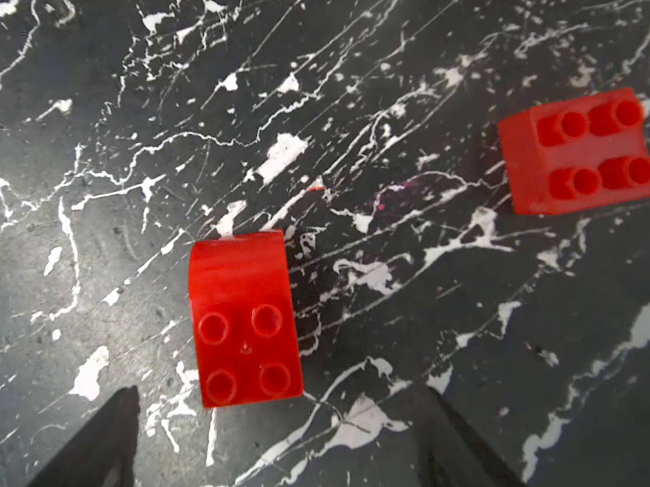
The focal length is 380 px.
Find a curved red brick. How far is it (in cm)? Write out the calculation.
Pixel: (245, 323)
Edges: (192, 325), (293, 313)
Span in pixels = √((293 - 192)² + (325 - 313)²) = 102 px
Actual span ≈ 2.6 cm
Depth = focal length × actual span / span in pixels = 380 × 2.6 / 102 = 9.7 cm
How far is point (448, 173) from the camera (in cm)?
13.7
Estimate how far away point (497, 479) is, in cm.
6.7
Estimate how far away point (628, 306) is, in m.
0.134
